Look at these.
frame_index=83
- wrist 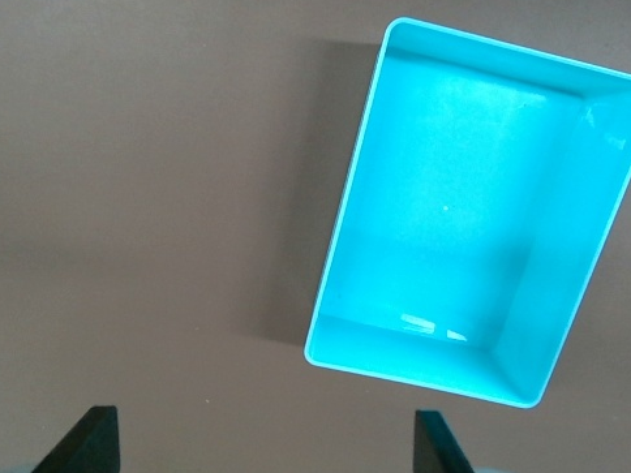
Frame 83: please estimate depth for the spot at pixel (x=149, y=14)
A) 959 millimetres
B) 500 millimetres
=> B)
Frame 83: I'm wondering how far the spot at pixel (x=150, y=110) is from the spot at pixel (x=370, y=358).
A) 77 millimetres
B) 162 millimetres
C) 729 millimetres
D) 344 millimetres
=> D)
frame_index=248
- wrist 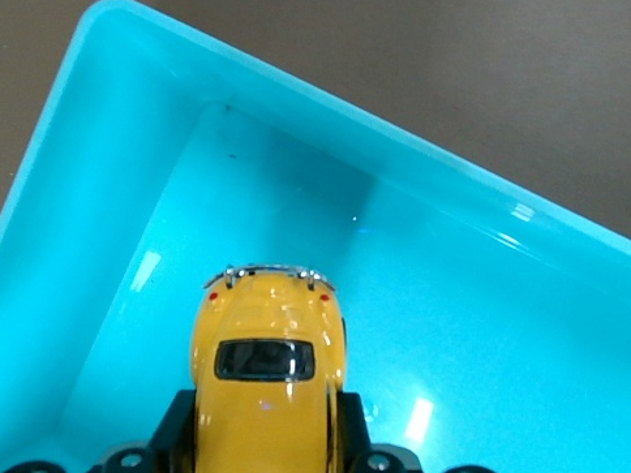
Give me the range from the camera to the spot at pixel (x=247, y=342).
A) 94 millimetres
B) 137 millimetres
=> B)
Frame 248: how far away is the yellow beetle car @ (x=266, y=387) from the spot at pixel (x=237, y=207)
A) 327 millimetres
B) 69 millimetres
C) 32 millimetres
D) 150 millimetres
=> D)
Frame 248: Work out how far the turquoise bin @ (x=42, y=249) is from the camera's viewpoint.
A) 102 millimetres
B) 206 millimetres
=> B)
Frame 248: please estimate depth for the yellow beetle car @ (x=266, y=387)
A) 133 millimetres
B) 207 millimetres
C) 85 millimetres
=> A)
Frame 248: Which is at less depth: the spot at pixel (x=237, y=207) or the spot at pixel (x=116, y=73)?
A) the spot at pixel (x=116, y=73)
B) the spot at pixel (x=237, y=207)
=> A)
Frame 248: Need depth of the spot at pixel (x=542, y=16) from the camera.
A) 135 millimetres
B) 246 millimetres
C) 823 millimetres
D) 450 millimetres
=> B)
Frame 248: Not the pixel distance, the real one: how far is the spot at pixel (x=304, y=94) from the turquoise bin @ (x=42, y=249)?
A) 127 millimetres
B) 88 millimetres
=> A)
